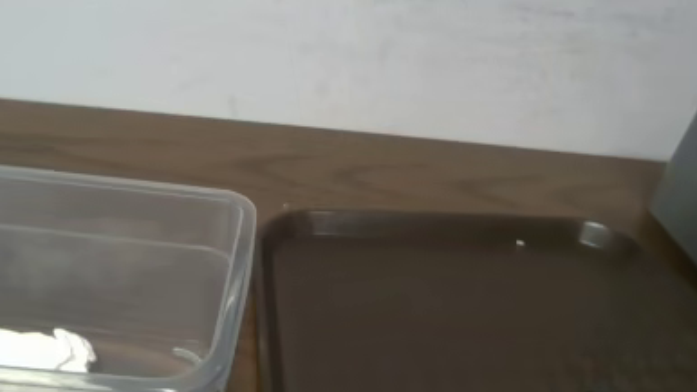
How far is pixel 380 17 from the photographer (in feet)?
1.865

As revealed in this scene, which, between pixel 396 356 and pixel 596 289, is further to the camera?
pixel 596 289

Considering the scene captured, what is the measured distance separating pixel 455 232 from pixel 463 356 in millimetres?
139

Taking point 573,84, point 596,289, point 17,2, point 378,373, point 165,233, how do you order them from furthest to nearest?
1. point 573,84
2. point 17,2
3. point 596,289
4. point 378,373
5. point 165,233

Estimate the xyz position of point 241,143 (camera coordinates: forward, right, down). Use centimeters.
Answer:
(56.3, -10.5, -5.0)

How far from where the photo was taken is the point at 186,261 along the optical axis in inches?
11.81

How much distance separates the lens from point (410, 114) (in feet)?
2.030

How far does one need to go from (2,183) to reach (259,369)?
16.5 cm

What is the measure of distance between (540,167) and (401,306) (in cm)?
29.4

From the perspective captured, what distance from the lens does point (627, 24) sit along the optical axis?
586 millimetres

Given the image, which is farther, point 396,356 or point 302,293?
point 302,293

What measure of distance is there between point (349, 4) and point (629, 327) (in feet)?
1.187

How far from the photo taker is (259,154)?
549 millimetres

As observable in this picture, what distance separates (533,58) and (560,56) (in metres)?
0.026

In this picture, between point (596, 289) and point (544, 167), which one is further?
point (544, 167)

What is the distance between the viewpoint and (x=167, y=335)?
1.060 ft

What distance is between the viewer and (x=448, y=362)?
343 mm

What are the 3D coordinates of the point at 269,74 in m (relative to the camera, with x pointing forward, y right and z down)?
(0.588, -0.080, -0.121)

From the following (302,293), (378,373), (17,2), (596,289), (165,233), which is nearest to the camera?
(165,233)

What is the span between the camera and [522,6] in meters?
0.572

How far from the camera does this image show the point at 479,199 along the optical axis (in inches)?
20.84

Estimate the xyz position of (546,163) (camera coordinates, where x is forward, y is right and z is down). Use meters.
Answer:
(0.617, 0.198, -0.032)

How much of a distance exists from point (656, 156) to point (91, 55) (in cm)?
59.9
